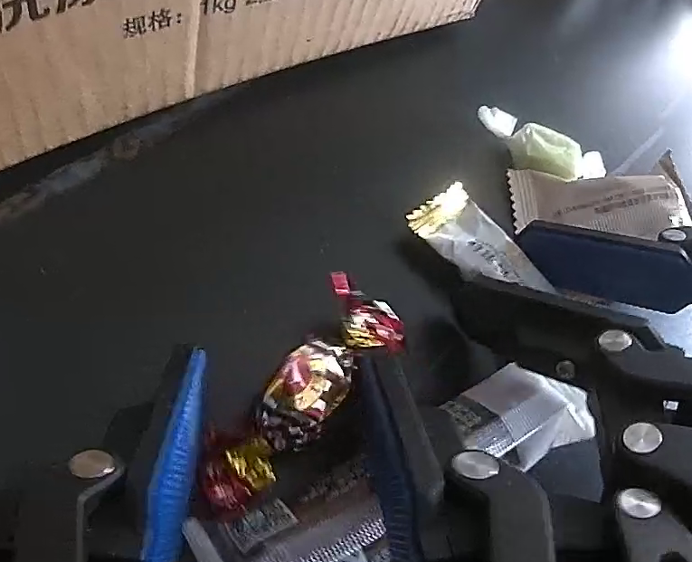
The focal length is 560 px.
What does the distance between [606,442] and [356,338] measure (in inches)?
2.54

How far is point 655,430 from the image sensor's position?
82 millimetres

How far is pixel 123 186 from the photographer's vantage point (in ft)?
0.46

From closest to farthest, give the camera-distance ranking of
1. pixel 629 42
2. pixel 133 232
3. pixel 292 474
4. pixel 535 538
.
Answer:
pixel 535 538, pixel 292 474, pixel 133 232, pixel 629 42

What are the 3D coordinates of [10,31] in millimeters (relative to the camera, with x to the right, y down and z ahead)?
(-70, -51, 92)

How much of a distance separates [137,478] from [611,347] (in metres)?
0.09

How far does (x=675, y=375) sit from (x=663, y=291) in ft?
0.16

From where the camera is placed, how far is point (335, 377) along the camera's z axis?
12.0 cm

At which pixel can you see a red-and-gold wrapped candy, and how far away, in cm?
[303,389], 11.7 cm

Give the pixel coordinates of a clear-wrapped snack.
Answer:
(289,547)

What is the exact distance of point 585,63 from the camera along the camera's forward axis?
0.23 m

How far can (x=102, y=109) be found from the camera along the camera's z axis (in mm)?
131

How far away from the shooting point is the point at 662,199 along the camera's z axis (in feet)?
0.50

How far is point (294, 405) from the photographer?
0.379ft

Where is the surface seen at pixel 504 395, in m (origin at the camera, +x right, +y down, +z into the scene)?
(0.038, 0.027, 0.126)

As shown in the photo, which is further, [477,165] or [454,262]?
[477,165]

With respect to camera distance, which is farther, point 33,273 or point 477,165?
point 477,165

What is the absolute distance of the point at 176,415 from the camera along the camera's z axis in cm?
9.0

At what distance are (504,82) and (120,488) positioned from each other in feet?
0.63
